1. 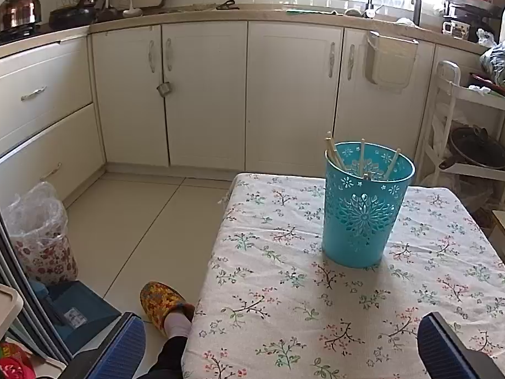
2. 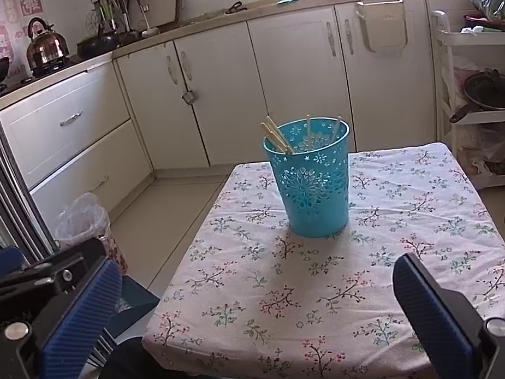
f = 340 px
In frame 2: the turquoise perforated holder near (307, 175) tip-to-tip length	7.7 inches.
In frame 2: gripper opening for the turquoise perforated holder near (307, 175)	4.4 inches.
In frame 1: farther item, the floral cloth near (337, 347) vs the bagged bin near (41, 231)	The bagged bin.
